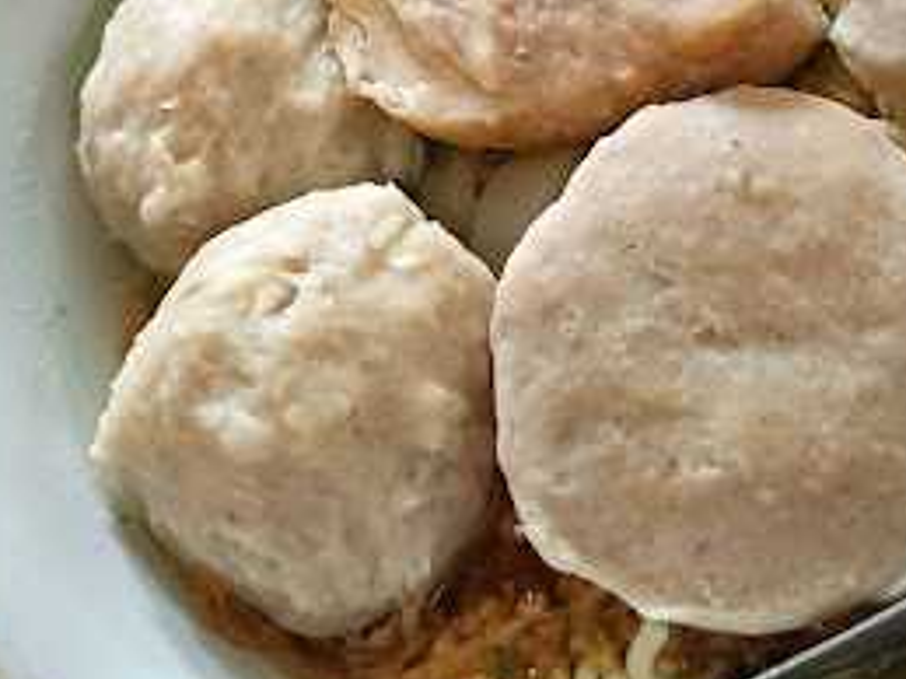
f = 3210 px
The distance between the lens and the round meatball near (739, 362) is 35.4 cm.
